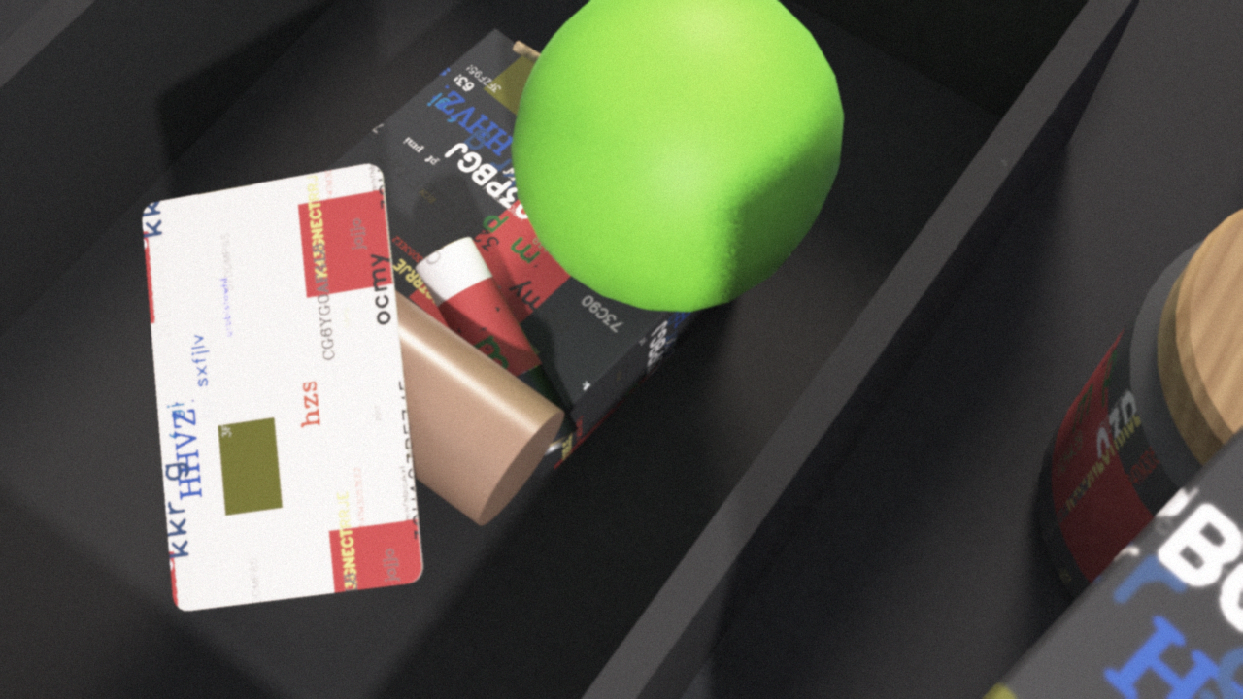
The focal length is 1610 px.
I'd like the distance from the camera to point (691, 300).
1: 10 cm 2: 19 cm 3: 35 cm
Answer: 3: 35 cm
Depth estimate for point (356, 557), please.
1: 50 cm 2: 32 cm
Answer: 2: 32 cm
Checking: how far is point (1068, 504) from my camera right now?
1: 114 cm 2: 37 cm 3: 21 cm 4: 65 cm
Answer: 2: 37 cm
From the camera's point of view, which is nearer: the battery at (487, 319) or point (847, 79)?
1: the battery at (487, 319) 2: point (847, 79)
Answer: 1: the battery at (487, 319)
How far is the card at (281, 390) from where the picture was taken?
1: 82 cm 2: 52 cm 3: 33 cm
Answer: 3: 33 cm
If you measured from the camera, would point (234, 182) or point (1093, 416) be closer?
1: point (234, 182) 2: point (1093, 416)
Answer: 2: point (1093, 416)
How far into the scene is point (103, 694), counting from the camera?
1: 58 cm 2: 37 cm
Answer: 2: 37 cm
